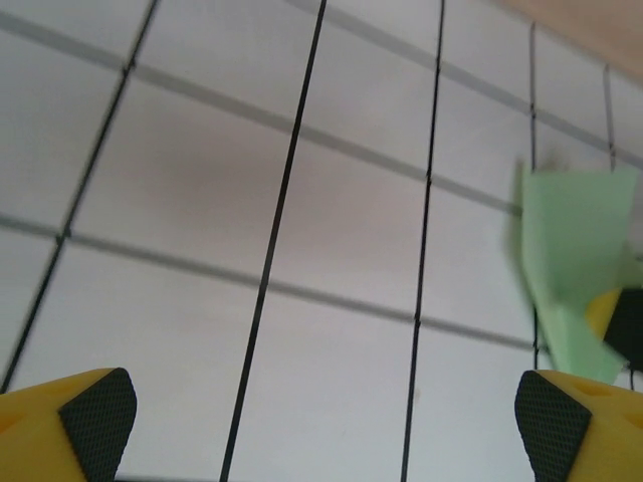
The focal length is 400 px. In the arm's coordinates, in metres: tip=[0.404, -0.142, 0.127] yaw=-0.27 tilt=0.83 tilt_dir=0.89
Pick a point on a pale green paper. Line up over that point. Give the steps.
Pale green paper: pixel (577, 256)
Spot straight below the gripper: (229, 372)
Gap right in the image ≈ 0.261 m
Gap up in the image ≈ 0.083 m
Image right, in the arm's axes = (cos(yaw), sin(yaw)) = (cos(-0.27), sin(-0.27)) = (0.964, -0.267)
Image up, in the arm's axes = (-sin(yaw), cos(yaw)) = (0.267, 0.964)
Move = gap right × image right + gap up × image up = 0.261 × (0.964, -0.267) + 0.083 × (0.267, 0.964) = (0.274, 0.010) m
Goal = tip + move = (0.404, -0.142) + (0.274, 0.010) = (0.678, -0.132) m
Length of the move = √(0.274² + 0.010²) = 0.274 m
Already lined up (within 0.02 m)? 0.274 ≥ 0.02, so no
